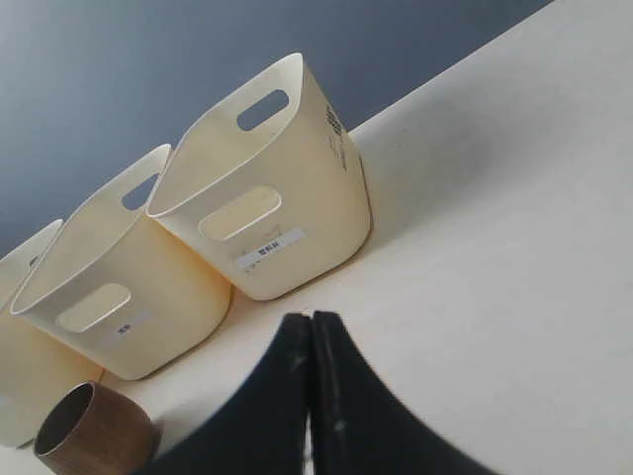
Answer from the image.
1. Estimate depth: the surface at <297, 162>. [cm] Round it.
40cm
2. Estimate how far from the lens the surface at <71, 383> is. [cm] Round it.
55cm
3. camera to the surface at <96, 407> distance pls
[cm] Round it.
39cm
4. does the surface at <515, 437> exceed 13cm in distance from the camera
yes
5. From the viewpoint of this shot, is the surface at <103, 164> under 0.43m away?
no
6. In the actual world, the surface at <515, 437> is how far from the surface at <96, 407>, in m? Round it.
0.31m
